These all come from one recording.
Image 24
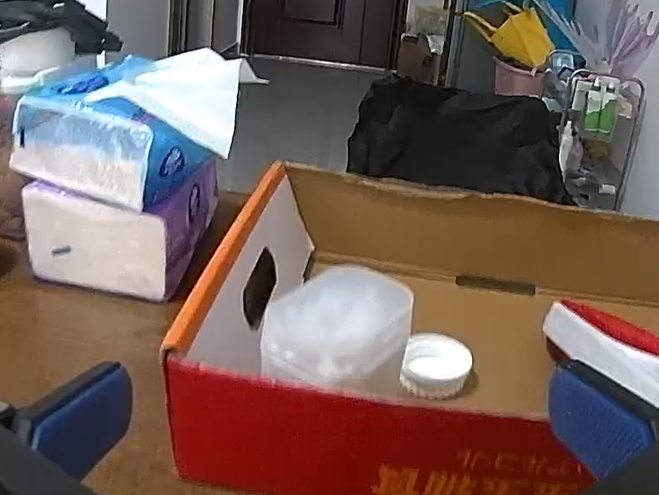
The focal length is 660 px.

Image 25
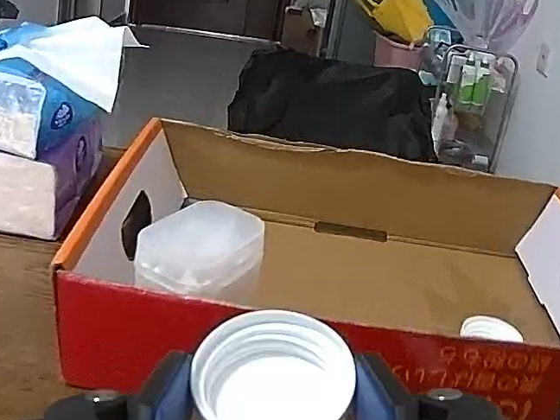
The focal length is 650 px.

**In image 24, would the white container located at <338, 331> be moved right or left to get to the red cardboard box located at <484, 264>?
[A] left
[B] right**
B

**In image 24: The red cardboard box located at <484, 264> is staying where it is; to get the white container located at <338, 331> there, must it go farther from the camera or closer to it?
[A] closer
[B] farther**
B

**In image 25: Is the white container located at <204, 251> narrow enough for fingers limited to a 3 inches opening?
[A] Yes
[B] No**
A

